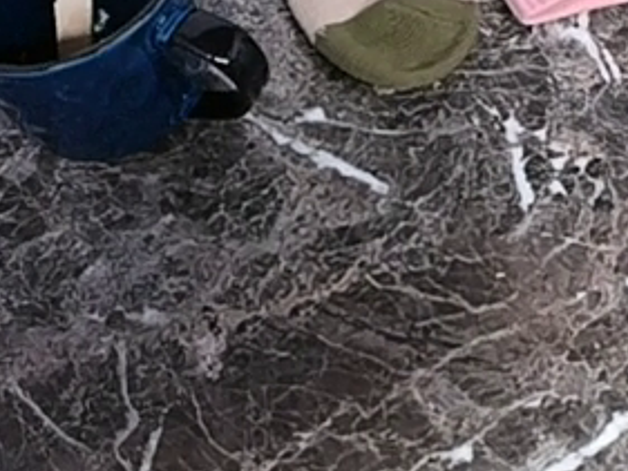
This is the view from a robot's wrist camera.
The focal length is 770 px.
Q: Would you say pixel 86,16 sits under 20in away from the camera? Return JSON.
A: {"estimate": true}
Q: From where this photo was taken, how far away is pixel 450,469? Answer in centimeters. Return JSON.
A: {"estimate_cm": 26.1}
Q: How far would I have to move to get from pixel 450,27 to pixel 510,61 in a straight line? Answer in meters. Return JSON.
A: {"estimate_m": 0.030}
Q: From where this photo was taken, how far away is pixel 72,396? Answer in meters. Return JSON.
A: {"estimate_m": 0.268}
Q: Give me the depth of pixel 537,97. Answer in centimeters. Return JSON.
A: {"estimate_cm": 30.1}
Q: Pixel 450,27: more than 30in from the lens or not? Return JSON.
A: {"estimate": false}
